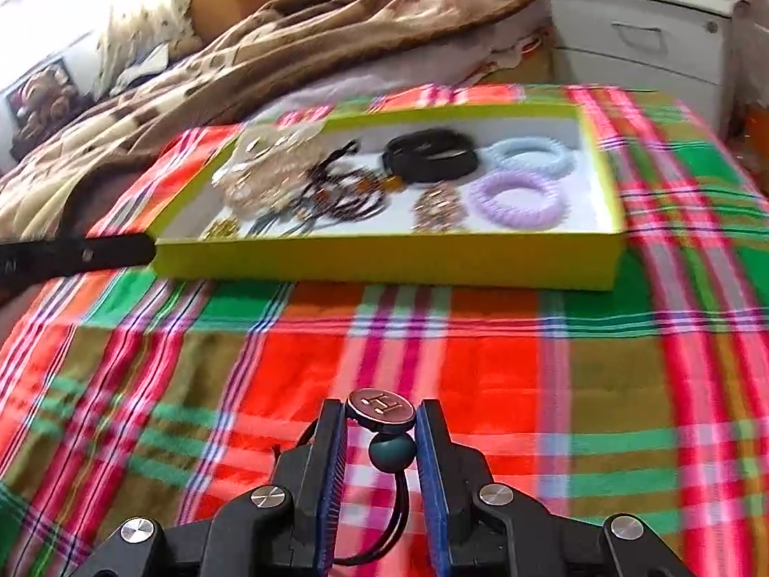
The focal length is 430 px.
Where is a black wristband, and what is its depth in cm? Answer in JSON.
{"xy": [428, 163], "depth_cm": 25.6}
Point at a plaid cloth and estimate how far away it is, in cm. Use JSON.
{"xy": [700, 399], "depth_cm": 13.1}
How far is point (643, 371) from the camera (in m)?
0.15
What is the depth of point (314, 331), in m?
0.20
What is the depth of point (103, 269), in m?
0.17
